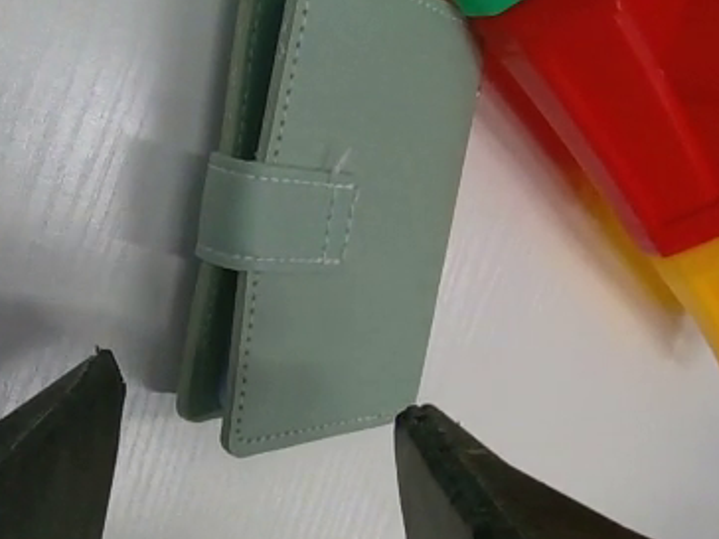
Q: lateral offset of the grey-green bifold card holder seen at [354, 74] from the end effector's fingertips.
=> right: 19 mm
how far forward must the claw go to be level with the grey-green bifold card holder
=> 61 mm
